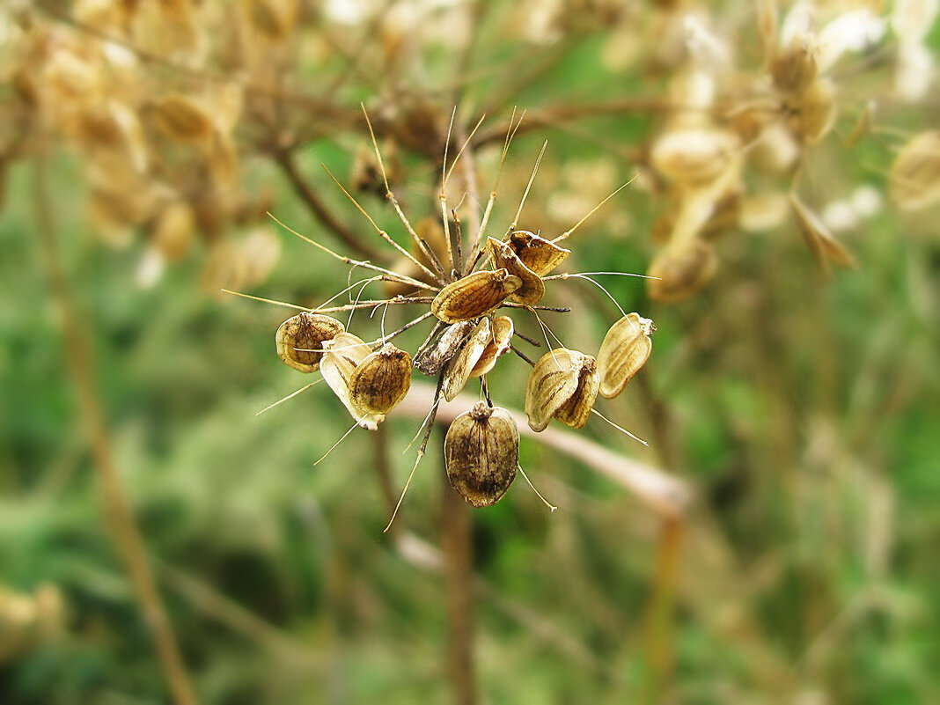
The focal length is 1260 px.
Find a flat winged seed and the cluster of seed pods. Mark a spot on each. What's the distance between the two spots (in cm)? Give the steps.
Flat winged seed: pixel (482, 454), depth ≈ 11.0 cm
Cluster of seed pods: pixel (470, 360), depth ≈ 10.5 cm
Offset across the image ≈ 0.8 cm
Depth offset = 11.0 - 10.5 = 0.5 cm
Total distance = √(offset across the image² + depth offset²) = √(0.8² + 0.5²) = 0.9 cm
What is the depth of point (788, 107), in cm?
14.2
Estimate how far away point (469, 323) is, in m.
0.110
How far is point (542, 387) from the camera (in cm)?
11.3
